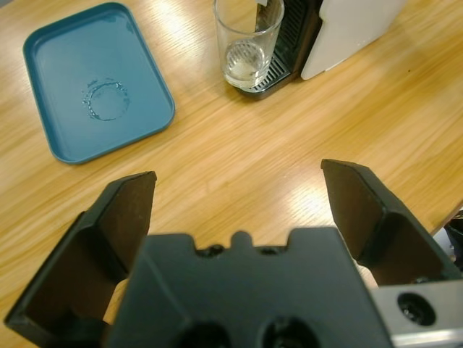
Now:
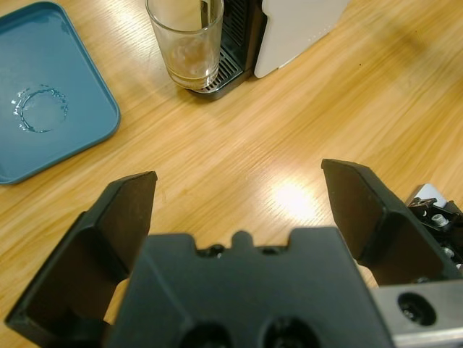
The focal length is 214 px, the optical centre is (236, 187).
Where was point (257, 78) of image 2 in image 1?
[303, 80]
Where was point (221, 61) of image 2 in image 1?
[270, 63]
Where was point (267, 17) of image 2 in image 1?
[322, 21]
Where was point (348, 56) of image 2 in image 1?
[397, 61]
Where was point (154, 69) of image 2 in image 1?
[207, 68]
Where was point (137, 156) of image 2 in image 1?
[186, 148]
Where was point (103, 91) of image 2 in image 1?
[161, 87]
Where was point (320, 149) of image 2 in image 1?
[363, 153]
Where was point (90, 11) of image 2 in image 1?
[152, 13]
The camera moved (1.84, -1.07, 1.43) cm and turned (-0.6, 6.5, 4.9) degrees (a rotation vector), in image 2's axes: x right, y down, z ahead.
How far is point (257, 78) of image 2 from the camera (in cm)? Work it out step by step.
In image 1: (303, 80)
Lens distortion: small
Without the rotation = (303, 80) rotated by (0.6, -6.5, -4.9) degrees = (268, 76)
Shift in x = 268 - 257 = 11 px
Pixels from centre = 268 - 236 = 32 px
Depth = (focal length × move right - pixels from centre × move ahead) / shift = (214 × 1.84 - 32 × 1.43) / 11 = (393.76 - 45.76) / 11 = 348 / 11 = 31.6 cm
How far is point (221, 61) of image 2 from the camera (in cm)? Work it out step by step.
In image 1: (270, 63)
Lens distortion: small
Without the rotation = (270, 63) rotated by (0.6, -6.5, -4.9) degrees = (235, 60)
Shift in x = 235 - 221 = 14 px
Pixels from centre = 235 - 236 = -1 px
Depth = (focal length × move right - pixels from centre × move ahead) / shift = (214 × 1.84 - (-1) × 1.43) / 14 = (393.76 - (-1.43)) / 14 = 395.19 / 14 = 28.2 cm
